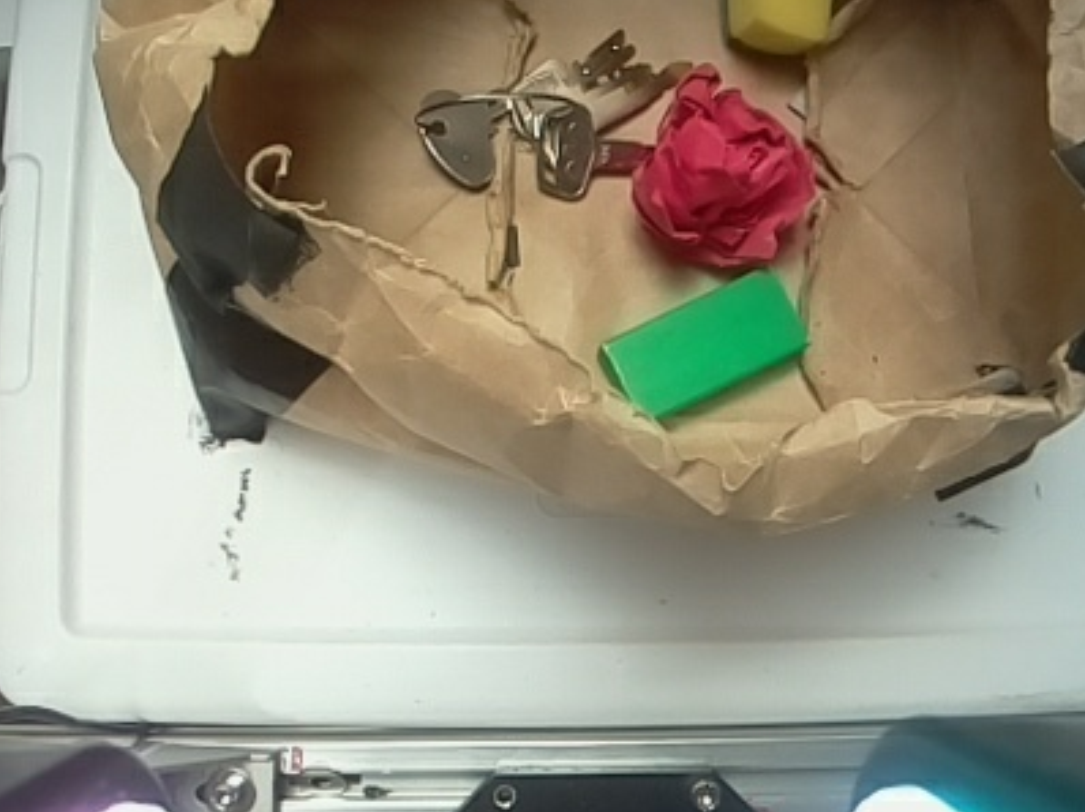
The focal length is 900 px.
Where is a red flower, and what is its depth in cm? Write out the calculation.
Pixel: (726, 181)
Opposite edges: (667, 246), (770, 118)
Span in the image = sqrt((770 - 667)**2 + (246 - 118)**2) = 164 px
Physical span ~ 4.9 cm
Distance = focal length * physical span / span in the image = 900 * 4.9 / 164 = 26.9 cm
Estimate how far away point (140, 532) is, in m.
0.291
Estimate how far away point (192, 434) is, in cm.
29.3
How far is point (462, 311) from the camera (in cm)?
17.9
